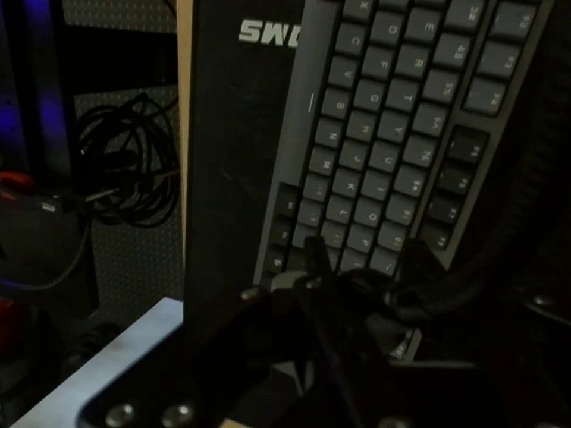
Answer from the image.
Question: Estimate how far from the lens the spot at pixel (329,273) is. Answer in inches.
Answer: 5.4

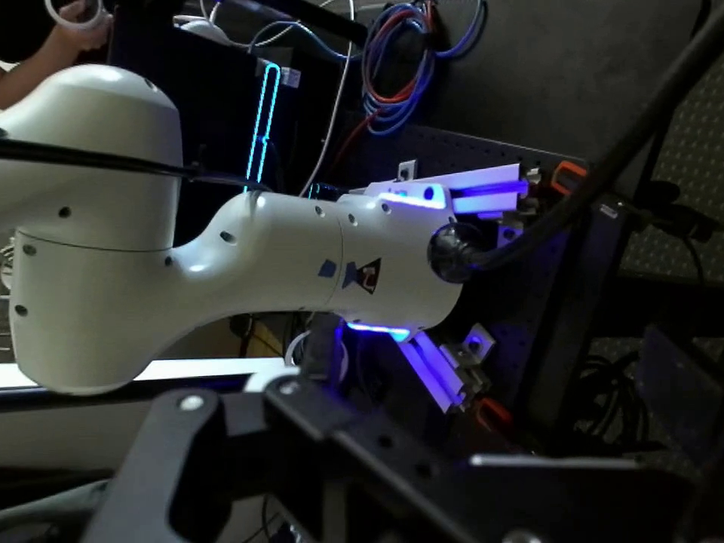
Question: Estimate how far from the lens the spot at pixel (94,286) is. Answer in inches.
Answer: 16.2

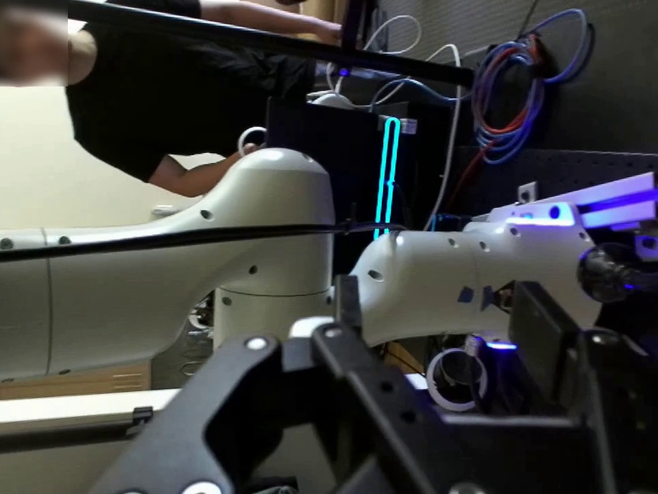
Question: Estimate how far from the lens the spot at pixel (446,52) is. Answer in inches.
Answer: 38.1

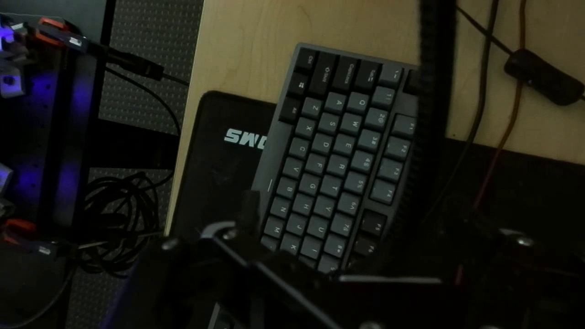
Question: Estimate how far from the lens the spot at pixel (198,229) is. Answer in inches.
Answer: 13.4

